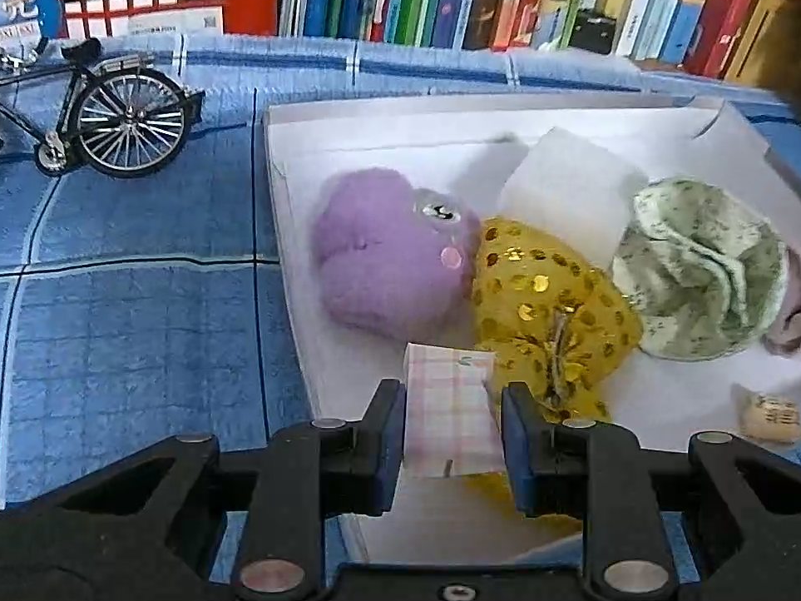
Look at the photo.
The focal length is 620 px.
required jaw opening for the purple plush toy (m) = 0.07
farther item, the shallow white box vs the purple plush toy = shallow white box
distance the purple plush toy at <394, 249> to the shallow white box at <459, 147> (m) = 0.10
